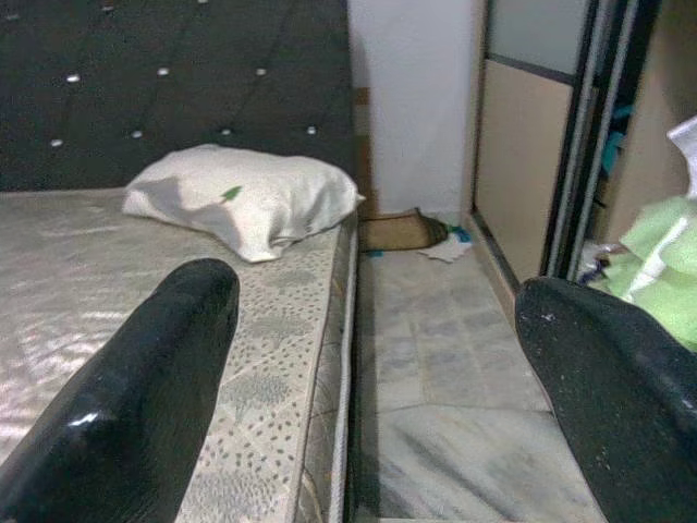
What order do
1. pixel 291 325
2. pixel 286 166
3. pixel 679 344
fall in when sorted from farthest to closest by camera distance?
pixel 286 166 → pixel 291 325 → pixel 679 344

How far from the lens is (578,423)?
0.268 ft

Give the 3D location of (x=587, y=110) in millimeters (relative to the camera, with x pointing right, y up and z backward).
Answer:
(476, 297, -896)

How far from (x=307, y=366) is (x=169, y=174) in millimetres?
685

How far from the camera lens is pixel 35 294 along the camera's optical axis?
86.9 centimetres

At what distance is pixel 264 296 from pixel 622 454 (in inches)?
30.53

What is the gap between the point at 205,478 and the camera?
1.604 feet

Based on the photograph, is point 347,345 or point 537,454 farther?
point 537,454

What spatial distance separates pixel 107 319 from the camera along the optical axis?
0.777 meters

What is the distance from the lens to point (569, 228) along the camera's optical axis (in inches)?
38.75

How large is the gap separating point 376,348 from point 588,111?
764 millimetres

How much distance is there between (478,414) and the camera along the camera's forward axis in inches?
40.28

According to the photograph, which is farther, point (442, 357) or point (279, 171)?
point (442, 357)

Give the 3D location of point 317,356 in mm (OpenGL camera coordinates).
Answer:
(-50, -147, -667)

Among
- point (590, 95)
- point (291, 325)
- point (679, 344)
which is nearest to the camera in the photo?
point (679, 344)

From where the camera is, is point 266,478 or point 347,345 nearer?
point 266,478

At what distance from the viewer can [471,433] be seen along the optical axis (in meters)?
0.983

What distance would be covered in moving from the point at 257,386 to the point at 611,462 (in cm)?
58.8

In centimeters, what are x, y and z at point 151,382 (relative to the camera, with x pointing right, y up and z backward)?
(-2.8, -1.8, -6.3)

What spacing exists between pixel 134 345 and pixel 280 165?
1021 millimetres

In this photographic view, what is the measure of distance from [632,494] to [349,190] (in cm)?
102.0

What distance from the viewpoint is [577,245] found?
988 mm

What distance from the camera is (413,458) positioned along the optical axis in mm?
939
